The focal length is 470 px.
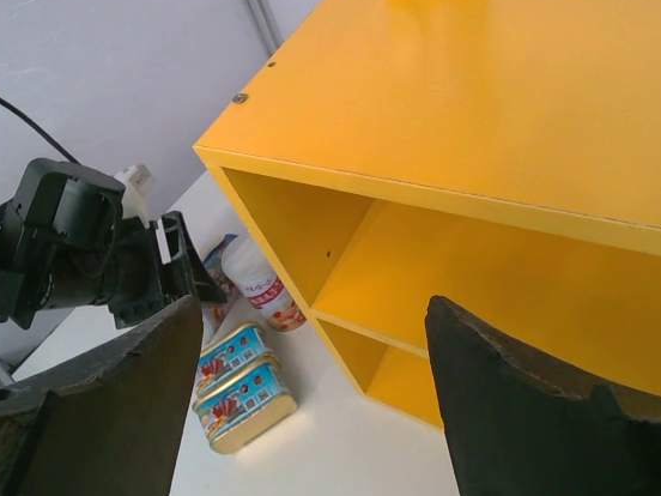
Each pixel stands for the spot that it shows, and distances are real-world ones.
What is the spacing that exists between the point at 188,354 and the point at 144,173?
0.397 m

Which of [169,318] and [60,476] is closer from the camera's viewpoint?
[60,476]

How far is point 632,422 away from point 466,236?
0.301 metres

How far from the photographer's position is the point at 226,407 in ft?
1.544

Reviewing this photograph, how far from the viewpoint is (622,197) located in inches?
5.81

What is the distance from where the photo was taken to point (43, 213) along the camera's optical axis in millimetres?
346

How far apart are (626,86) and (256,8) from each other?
81.5 centimetres

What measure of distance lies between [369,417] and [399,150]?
1.179 feet

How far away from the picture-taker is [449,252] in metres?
0.345

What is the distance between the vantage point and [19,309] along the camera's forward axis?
354mm

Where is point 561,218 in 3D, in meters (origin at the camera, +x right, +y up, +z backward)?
(0.075, 0.009, -0.153)

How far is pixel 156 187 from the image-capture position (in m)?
0.831

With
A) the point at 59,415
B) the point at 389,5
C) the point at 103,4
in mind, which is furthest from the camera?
the point at 103,4

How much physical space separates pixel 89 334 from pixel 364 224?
49.2cm

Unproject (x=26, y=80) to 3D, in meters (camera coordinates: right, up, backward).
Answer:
(-0.413, 0.227, -0.621)

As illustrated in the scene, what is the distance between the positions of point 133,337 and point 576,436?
8.9 cm

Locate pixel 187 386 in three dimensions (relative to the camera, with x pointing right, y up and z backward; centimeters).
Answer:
(-4.0, -3.9, -13.0)

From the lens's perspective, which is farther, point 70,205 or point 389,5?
point 70,205

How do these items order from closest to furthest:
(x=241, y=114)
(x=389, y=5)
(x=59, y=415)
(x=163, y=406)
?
(x=59, y=415) → (x=163, y=406) → (x=241, y=114) → (x=389, y=5)

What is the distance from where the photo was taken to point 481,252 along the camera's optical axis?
1.104 feet

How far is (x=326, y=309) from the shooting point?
344mm

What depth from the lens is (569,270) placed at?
1.014ft

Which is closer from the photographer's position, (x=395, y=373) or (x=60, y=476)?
(x=60, y=476)
